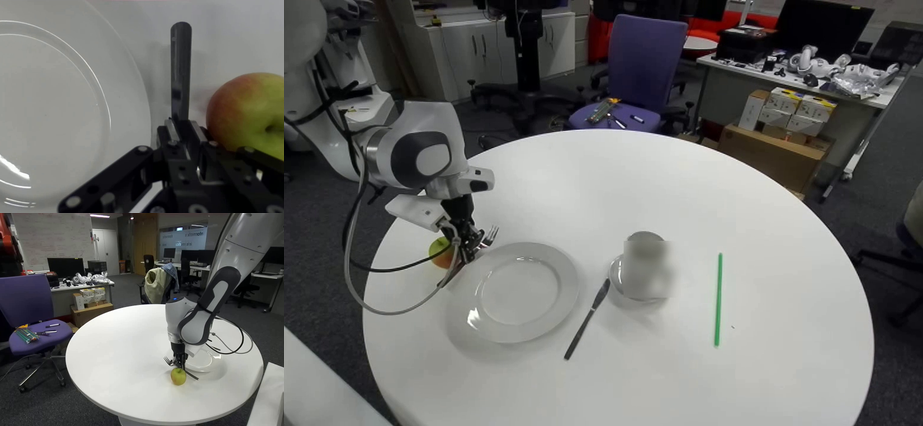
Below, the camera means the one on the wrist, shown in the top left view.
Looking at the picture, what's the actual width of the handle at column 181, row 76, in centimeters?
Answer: Best guess: 1.5 centimeters.
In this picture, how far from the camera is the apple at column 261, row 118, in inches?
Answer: Roughly 5.0 inches from the viewpoint.
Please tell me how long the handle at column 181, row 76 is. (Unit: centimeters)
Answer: It's about 7.7 centimeters long.
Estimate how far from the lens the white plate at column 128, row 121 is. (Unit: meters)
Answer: Approximately 0.196 meters.
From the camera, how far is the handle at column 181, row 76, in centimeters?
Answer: That's 16.5 centimeters.
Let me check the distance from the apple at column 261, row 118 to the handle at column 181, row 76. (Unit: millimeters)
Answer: Roughly 64 millimeters in a straight line.
